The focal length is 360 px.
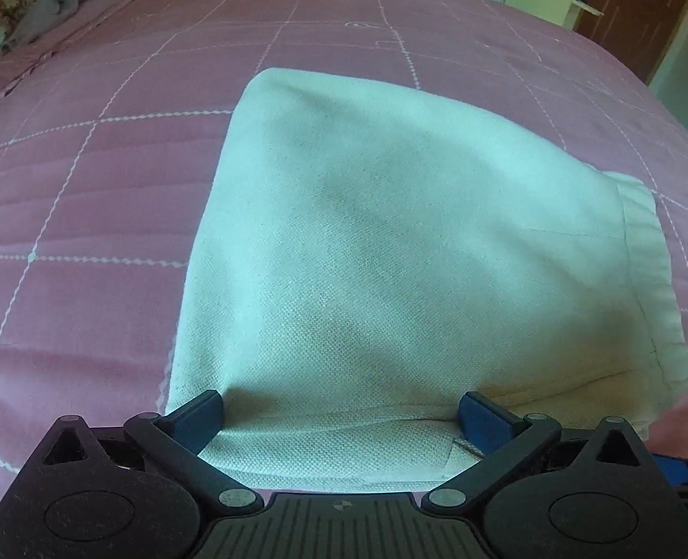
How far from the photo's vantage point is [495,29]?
20.49 inches

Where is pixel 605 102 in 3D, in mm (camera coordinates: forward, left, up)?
(403, -409, 293)

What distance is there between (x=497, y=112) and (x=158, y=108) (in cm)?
30.5

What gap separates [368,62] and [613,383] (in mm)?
341

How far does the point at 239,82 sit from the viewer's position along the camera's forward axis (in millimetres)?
279

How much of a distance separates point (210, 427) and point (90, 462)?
0.054 meters

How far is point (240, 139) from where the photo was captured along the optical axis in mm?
185

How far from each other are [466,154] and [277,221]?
0.392 feet

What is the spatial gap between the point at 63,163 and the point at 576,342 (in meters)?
0.388

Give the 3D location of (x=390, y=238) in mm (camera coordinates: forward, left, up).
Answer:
(158, -20, 18)

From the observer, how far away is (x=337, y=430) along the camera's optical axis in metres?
0.119

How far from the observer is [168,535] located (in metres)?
0.043

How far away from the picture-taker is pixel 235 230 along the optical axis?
157 millimetres

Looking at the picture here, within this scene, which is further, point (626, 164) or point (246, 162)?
point (626, 164)

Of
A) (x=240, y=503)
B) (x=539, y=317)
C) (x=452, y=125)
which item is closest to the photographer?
(x=240, y=503)

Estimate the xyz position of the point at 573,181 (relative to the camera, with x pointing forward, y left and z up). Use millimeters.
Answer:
(195, -149, 68)

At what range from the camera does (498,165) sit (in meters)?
0.193

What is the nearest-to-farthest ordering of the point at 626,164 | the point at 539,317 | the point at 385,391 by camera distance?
the point at 385,391 < the point at 539,317 < the point at 626,164

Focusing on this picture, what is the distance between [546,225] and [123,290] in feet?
0.801

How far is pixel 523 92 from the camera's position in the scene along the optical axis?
32.9 cm

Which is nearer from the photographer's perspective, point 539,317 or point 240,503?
point 240,503

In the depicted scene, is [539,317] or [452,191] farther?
[452,191]

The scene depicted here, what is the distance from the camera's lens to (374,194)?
0.557 ft
